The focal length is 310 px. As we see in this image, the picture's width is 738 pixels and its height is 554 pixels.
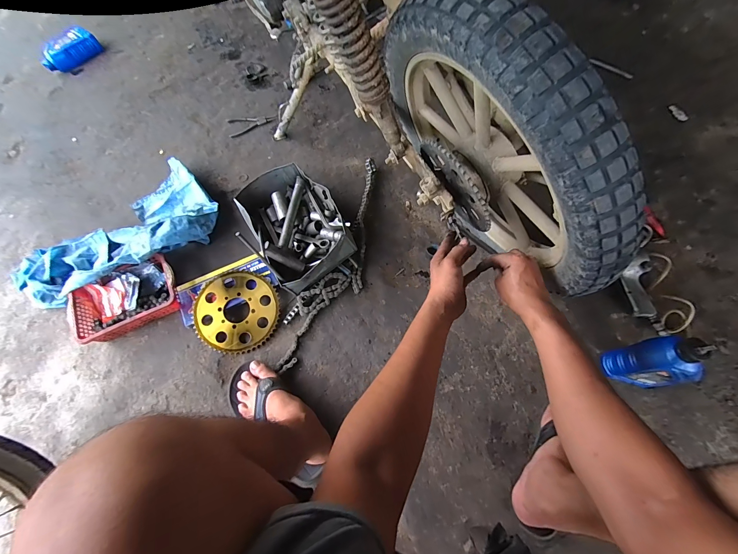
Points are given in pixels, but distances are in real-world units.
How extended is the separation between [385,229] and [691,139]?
3.670 feet

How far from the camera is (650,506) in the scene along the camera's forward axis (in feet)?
0.988

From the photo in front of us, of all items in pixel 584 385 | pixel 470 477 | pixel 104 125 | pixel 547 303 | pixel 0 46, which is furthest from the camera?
pixel 0 46

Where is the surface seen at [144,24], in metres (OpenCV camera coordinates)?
(-0.953, -1.070, 1.335)

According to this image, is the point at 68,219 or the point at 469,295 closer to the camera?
the point at 469,295

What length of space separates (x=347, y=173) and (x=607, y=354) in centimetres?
83.4

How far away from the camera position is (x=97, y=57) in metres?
1.252

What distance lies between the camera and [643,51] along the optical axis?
1.269 metres

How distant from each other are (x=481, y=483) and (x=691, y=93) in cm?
153.3

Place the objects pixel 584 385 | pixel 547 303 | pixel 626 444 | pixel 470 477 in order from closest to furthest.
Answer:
pixel 626 444, pixel 584 385, pixel 547 303, pixel 470 477

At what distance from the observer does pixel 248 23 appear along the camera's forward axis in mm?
1362

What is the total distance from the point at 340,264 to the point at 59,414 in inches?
28.36

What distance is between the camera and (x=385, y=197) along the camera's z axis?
953 millimetres

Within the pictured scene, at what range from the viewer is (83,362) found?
747 mm

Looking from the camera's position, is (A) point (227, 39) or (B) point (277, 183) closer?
(B) point (277, 183)

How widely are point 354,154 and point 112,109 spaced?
0.883 meters

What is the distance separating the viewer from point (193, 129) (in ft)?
3.513

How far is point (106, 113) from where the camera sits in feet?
3.596

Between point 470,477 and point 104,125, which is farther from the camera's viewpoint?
point 104,125

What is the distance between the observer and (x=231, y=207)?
0.951 metres

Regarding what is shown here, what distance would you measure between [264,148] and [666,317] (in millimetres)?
1218

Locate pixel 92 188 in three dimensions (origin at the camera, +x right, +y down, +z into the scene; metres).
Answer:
(-0.869, -0.277, 0.987)

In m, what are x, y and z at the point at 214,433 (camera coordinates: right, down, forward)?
(-0.121, 0.123, 0.247)
